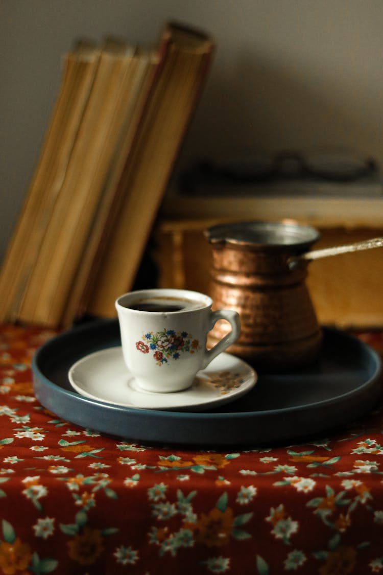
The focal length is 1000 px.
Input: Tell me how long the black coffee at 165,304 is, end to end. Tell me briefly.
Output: around 47 millimetres
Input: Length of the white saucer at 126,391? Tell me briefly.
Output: Around 110 millimetres long.
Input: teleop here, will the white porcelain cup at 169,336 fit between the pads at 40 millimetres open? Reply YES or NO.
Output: NO
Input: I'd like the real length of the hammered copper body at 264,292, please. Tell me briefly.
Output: About 97 millimetres.
